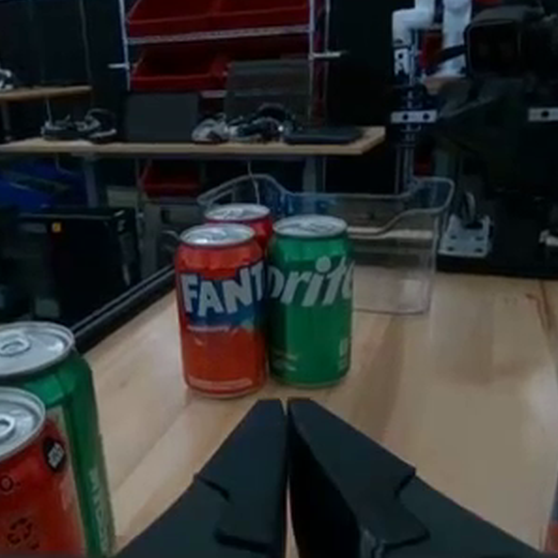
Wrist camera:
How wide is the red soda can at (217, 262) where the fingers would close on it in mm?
around 59 mm
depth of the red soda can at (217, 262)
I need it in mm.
around 416 mm
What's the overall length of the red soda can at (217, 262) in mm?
around 125 mm
